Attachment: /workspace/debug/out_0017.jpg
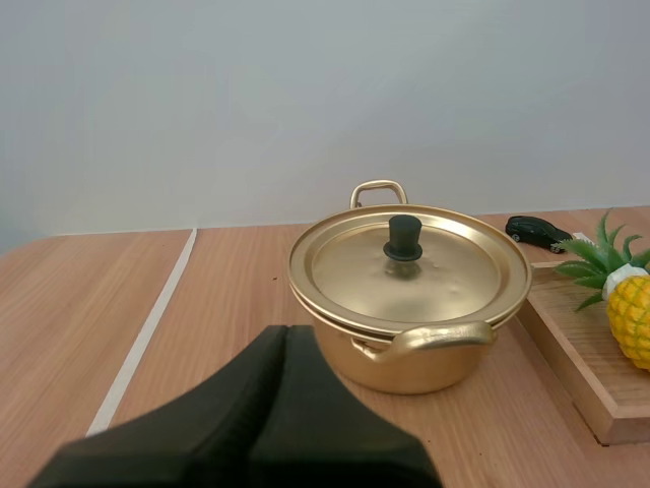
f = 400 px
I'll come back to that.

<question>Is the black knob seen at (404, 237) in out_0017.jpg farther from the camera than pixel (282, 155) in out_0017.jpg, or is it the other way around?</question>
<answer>Pixel (282, 155) in out_0017.jpg</answer>
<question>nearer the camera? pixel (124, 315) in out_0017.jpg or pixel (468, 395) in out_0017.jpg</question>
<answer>Pixel (468, 395) in out_0017.jpg</answer>
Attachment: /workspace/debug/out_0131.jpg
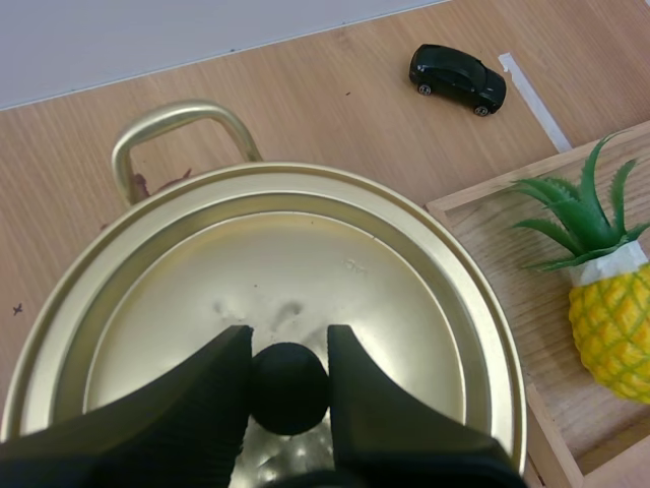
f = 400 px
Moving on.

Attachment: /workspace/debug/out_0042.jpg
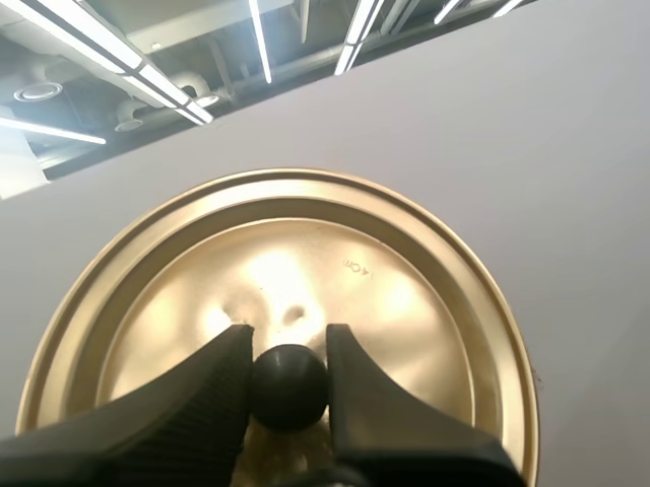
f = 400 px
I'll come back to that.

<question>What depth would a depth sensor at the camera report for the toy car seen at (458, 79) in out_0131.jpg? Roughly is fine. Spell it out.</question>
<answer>Ten inches</answer>
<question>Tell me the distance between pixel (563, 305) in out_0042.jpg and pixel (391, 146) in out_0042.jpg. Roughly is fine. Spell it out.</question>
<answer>Twelve inches</answer>
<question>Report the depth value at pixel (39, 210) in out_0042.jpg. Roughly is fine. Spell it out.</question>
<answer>Seventeen inches</answer>
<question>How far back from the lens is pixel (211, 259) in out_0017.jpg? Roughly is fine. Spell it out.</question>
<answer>Seventeen inches</answer>
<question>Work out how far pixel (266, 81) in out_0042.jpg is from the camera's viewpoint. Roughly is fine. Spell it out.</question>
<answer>One hundred sixty-two inches</answer>
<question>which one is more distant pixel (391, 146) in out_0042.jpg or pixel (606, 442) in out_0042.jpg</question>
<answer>Pixel (606, 442) in out_0042.jpg</answer>
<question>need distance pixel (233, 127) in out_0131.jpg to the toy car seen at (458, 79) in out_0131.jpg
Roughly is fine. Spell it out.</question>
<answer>Seven inches</answer>
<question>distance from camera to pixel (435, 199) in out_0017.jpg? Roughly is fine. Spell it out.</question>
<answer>Nineteen inches</answer>
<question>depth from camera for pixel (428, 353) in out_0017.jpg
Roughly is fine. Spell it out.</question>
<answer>Nine inches</answer>
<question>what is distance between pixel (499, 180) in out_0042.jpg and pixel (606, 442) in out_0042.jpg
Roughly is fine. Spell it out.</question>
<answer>Fifteen inches</answer>
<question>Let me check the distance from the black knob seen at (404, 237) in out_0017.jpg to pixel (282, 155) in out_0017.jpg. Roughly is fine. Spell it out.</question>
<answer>Nine inches</answer>
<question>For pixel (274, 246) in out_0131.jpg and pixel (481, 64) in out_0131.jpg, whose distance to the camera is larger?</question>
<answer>Pixel (481, 64) in out_0131.jpg</answer>
